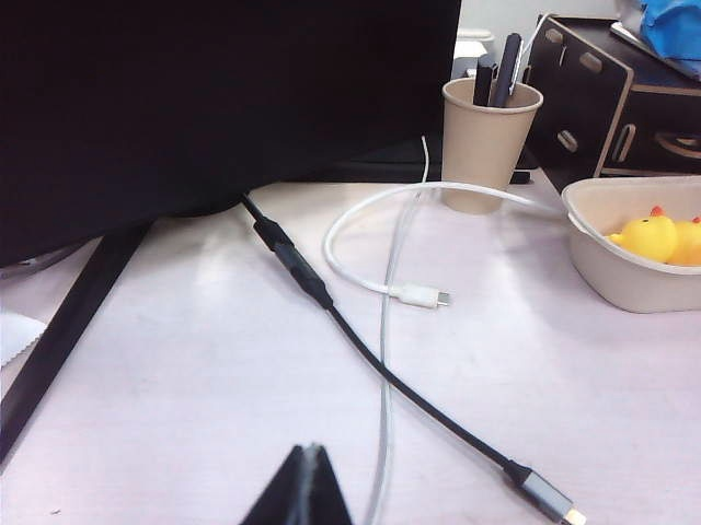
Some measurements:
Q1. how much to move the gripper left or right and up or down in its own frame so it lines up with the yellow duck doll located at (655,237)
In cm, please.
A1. Right 20.5 centimeters, down 6.8 centimeters.

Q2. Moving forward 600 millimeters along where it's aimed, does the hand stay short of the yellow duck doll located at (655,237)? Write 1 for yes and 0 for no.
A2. 0

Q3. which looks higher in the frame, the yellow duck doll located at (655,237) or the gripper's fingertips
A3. The yellow duck doll located at (655,237).

